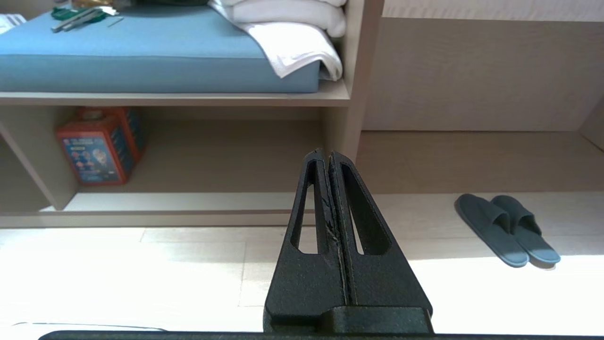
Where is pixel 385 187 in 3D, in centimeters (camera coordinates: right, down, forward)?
(28.6, 5.9, 107.4)

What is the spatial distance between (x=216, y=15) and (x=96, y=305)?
2.551 ft

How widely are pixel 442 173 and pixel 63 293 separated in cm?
121.7

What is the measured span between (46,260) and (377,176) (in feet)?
3.390

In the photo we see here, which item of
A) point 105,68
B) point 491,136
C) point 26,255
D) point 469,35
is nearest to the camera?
point 105,68

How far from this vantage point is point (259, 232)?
912 mm

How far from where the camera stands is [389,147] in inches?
48.97

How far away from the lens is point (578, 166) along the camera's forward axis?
1186 mm

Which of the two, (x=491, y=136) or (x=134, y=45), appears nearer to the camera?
(x=134, y=45)

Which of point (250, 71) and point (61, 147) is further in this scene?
point (61, 147)

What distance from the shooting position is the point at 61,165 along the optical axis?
2.771 ft

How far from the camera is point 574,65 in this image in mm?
1182

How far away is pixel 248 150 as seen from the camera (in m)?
1.082

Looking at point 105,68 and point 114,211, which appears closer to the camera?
point 105,68

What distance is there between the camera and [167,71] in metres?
0.638

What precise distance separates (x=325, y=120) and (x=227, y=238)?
507 millimetres

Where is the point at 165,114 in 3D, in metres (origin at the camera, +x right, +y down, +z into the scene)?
(-0.548, -0.221, 1.201)

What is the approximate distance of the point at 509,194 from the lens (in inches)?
41.73

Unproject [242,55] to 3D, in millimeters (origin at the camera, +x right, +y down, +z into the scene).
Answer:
(-129, -241, 637)

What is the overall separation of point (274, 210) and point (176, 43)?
1.616 feet

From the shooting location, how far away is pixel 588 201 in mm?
1046

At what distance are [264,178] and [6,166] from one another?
838 millimetres

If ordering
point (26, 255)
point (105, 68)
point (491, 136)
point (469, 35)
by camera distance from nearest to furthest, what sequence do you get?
point (105, 68)
point (26, 255)
point (469, 35)
point (491, 136)
